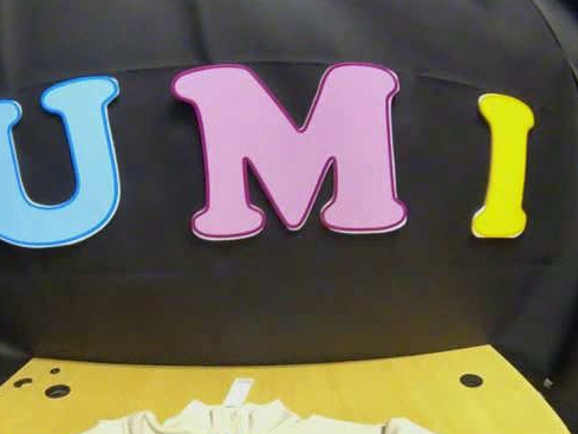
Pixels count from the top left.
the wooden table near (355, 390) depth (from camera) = 64.1 cm
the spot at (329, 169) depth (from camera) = 60.4 cm
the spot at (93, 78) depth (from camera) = 50.8 cm
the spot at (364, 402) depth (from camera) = 60.7 cm
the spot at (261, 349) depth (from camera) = 69.3 cm
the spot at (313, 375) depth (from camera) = 69.3 cm
